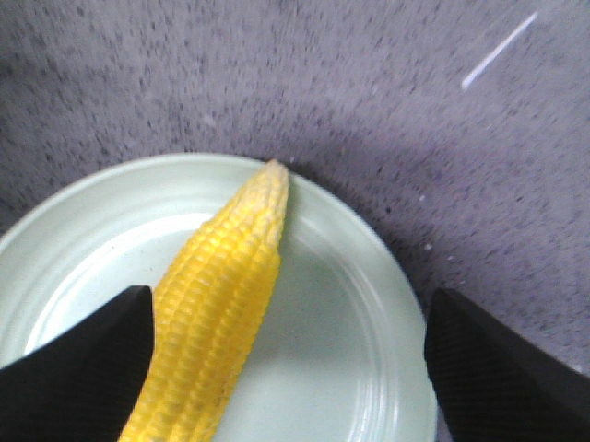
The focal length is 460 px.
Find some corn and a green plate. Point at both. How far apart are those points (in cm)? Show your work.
Corn: at (212, 296), depth ≈ 16.6 cm
Green plate: at (335, 370), depth ≈ 20.2 cm
Difference in the image plane ≈ 6.2 cm
Depth difference = 20.2 - 16.6 = 3.6 cm
Total distance = sqrt(difference in the image plane^2 + depth difference^2) = sqrt(6.2^2 + 3.6^2) = 7.2 cm
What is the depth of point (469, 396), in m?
0.09
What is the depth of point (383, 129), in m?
0.23
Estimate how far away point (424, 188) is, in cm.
23.2
